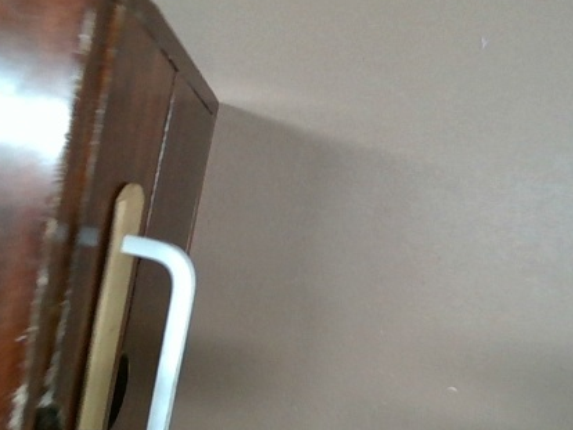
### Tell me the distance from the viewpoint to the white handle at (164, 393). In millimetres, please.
210 millimetres or so.

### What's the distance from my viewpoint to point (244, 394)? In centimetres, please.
Around 37 centimetres.

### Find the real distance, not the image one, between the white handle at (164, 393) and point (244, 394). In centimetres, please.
That's roughly 17 centimetres.

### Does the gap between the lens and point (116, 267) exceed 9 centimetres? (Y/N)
Y

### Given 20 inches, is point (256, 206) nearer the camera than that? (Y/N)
Y

